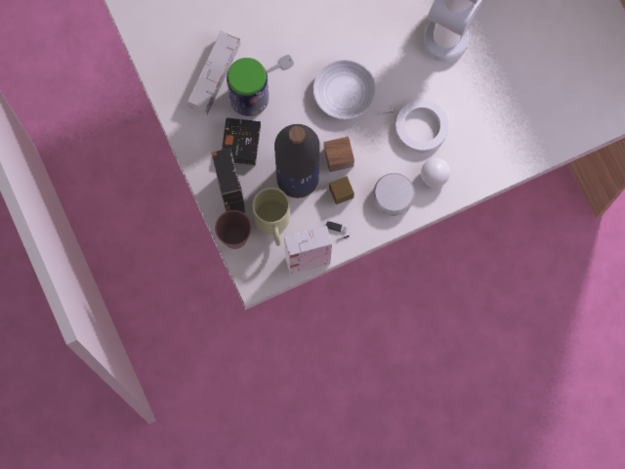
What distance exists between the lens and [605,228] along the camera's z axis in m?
3.96

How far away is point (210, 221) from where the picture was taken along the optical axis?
9.866 ft

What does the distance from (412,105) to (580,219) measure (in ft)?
3.56

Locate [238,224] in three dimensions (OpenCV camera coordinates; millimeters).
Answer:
(-151, -21, 2991)

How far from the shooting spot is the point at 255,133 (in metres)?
3.02

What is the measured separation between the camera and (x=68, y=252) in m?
3.35

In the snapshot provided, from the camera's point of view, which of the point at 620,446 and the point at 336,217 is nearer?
the point at 336,217

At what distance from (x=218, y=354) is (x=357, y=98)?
42.12 inches

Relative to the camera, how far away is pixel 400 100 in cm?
306.9

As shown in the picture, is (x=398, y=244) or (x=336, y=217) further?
(x=398, y=244)

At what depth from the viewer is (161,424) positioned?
3834 mm

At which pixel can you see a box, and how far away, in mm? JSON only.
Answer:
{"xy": [229, 180], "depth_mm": 2840}

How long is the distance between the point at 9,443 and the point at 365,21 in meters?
1.53

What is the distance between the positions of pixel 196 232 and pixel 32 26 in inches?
29.67

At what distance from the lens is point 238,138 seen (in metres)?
3.02

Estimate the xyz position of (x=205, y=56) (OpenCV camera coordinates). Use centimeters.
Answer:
(-22.7, -37.8, 308.9)

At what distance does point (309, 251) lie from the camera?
2816mm
